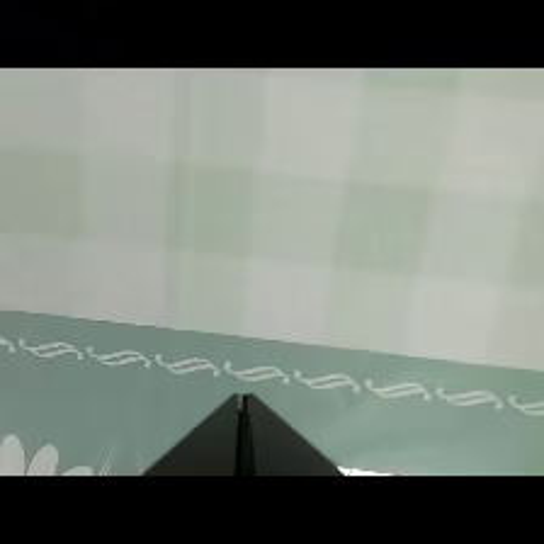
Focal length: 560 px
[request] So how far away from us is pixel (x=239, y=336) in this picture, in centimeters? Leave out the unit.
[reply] 28.3
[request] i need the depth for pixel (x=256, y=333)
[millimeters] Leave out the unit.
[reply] 282
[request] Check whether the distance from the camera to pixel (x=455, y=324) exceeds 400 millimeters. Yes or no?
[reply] No
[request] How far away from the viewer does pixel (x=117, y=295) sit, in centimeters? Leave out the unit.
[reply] 28.0
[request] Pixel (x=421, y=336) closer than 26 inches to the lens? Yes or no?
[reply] Yes
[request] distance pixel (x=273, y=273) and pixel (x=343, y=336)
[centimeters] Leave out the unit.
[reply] 4.8
